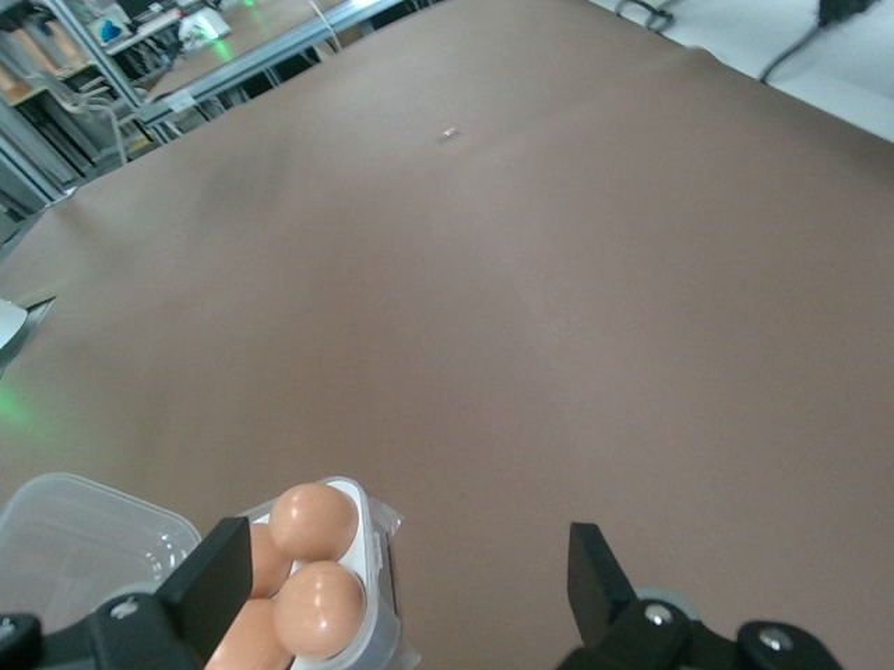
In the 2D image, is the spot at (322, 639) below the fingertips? Yes.
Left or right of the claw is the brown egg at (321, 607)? left
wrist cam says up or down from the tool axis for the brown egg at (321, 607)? Down from the camera's view.
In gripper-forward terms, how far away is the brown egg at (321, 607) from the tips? It's 6.6 centimeters.
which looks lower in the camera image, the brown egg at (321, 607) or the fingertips In the camera image, the brown egg at (321, 607) appears lower than the fingertips.
